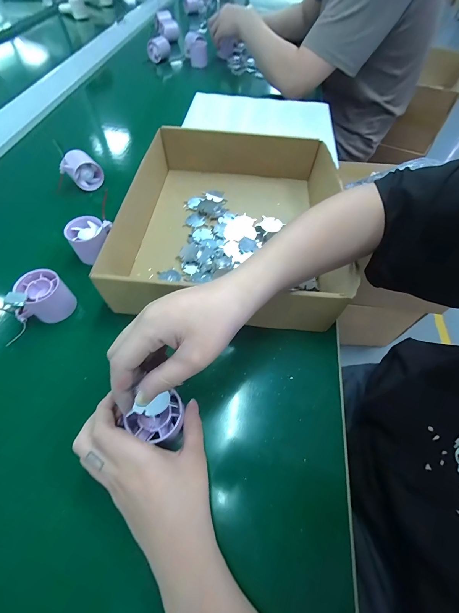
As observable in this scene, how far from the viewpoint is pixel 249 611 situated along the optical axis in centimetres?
20.2

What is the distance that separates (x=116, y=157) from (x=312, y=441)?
2.28 metres

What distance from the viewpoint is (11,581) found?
0.40m

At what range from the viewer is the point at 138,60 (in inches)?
58.13

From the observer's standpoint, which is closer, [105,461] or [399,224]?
[105,461]

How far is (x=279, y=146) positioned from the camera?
48.2 centimetres

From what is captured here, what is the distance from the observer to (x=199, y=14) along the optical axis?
4.133ft

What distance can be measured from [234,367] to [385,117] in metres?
0.96

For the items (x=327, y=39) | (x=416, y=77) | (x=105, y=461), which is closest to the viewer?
(x=105, y=461)

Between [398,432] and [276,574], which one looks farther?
[398,432]

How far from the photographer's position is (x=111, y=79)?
1.62 meters

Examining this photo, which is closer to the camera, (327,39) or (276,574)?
(276,574)

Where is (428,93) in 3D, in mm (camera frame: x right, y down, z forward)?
(740, -794, 991)

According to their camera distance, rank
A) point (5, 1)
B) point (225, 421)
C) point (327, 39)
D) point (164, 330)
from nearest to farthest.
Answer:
point (164, 330) → point (225, 421) → point (327, 39) → point (5, 1)

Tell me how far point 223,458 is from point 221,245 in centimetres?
28.9

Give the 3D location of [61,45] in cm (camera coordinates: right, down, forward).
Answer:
(-85.4, -132.6, 136.0)

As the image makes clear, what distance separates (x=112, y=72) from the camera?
1593 mm

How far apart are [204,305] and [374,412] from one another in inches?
10.70

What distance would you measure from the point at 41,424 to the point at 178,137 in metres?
0.70

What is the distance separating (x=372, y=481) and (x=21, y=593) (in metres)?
0.53

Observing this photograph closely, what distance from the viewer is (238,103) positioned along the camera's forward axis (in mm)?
678

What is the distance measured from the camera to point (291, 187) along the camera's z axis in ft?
1.72

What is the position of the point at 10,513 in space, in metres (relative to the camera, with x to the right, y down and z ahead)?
(-0.390, 0.369, 0.478)
